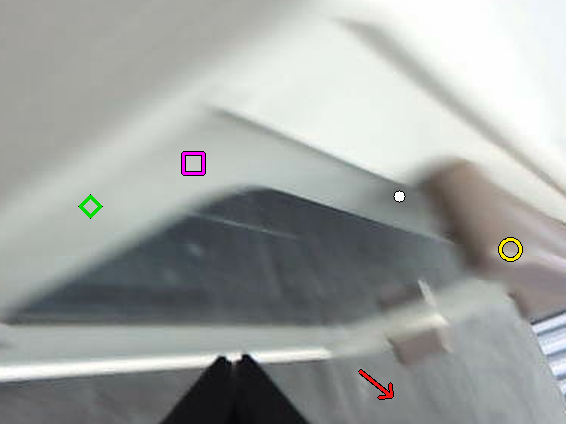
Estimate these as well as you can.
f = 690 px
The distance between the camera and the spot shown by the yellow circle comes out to 15.7 cm.
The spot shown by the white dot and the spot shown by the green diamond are 8.5 cm apart.
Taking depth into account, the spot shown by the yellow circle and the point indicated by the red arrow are 41.8 cm apart.
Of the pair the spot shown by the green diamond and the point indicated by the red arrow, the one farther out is the point indicated by the red arrow.
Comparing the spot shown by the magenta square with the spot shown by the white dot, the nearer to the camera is the spot shown by the magenta square.
